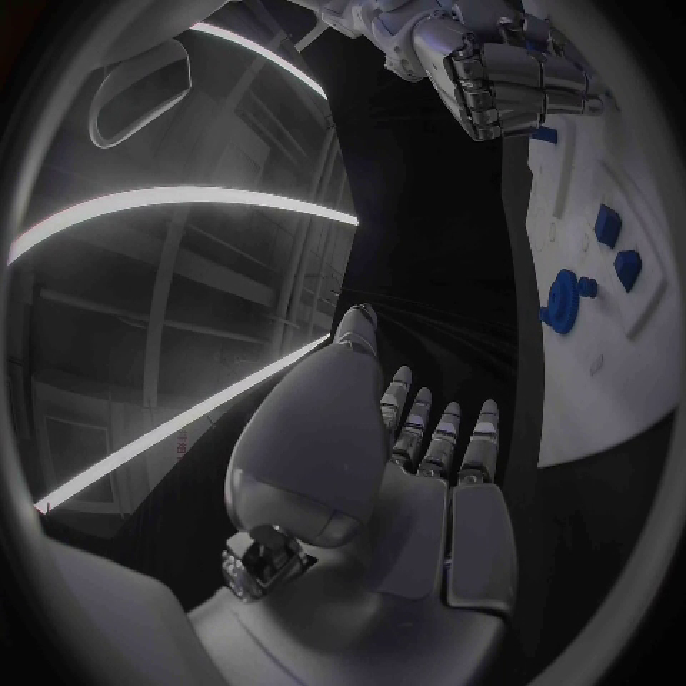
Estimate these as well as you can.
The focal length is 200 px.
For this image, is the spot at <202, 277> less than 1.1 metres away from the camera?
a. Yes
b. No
b
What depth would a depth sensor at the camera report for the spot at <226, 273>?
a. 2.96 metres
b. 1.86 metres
b
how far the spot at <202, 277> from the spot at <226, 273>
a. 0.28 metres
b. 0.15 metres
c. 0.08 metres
a
